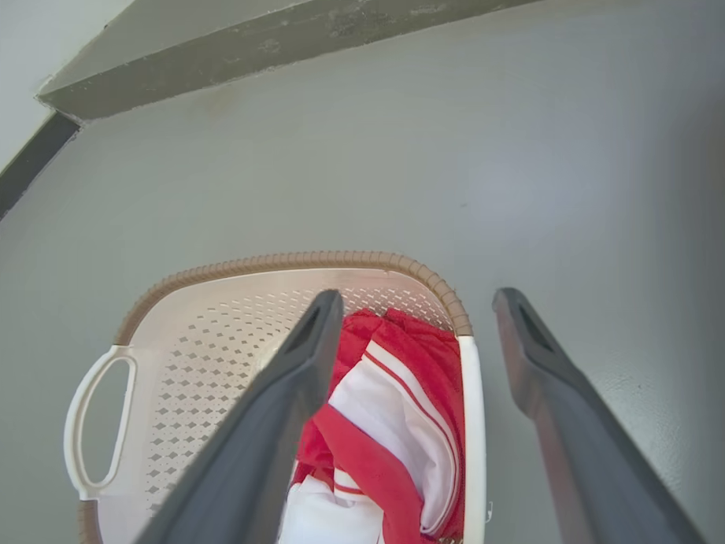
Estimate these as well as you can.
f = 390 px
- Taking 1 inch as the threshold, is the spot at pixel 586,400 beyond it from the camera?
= yes
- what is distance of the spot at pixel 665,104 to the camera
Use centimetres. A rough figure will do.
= 32
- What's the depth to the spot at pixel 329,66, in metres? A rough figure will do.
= 0.52
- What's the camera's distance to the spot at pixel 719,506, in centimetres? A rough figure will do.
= 23
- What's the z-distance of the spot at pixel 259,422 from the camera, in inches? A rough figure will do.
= 3
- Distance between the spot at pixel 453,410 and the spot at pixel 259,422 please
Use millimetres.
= 222
